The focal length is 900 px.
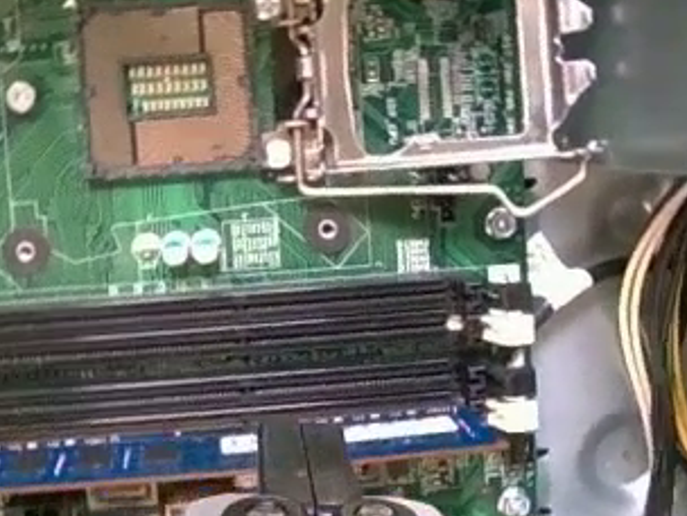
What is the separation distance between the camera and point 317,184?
0.221m

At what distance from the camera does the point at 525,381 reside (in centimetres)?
21.7

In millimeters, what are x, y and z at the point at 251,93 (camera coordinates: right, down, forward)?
(-23, -40, 215)

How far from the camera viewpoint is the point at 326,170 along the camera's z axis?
21.2cm

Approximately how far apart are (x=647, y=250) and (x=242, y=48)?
111 mm

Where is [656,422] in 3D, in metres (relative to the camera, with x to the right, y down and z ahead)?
(0.080, 0.042, 0.243)

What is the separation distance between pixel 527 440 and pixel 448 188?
0.239ft

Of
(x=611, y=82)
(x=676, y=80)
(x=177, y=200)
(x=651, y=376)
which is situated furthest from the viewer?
(x=651, y=376)

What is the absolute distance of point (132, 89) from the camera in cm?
21.2

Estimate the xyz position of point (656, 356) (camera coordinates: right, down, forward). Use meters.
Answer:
(0.080, 0.025, 0.242)

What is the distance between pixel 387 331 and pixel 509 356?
29 mm

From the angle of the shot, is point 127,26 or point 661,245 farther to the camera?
point 661,245

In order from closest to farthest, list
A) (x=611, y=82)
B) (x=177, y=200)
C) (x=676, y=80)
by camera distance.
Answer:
1. (x=676, y=80)
2. (x=611, y=82)
3. (x=177, y=200)

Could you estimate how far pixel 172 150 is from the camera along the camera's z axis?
213 mm

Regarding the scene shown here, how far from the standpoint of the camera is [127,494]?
0.695ft

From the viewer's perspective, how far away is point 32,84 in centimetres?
20.9

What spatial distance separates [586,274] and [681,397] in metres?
0.042

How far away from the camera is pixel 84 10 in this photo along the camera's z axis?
206 mm

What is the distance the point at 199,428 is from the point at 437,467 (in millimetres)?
63

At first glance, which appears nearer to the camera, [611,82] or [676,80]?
[676,80]

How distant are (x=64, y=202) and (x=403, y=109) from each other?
3.42 inches

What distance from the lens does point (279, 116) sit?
0.218 meters

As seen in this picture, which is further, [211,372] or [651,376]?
[651,376]
